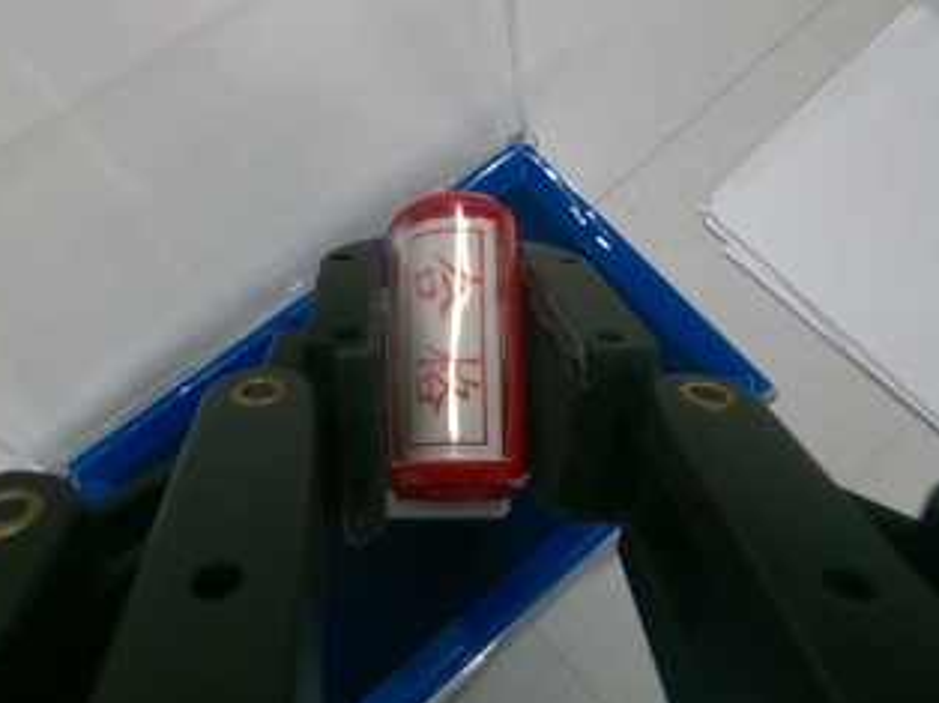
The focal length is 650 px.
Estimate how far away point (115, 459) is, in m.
0.137
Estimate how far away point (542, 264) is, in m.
0.105
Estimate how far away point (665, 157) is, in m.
0.179
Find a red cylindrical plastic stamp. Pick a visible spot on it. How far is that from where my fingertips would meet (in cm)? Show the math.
Where the fingertips would meet: pixel (432, 331), depth ≈ 10.8 cm
Red cylindrical plastic stamp: pixel (453, 288), depth ≈ 10.3 cm
Ahead = object depth − fingertip depth = 10.3 − 10.8 = -0.5 cm
Right of the fingertips ≈ 0.3 cm
Down from the fingertips ≈ -0.7 cm
Straight-line distance = √(ahead² + right² + down²) = √((-0.5)² + 0.3² + (-0.7)²) = 0.9 cm
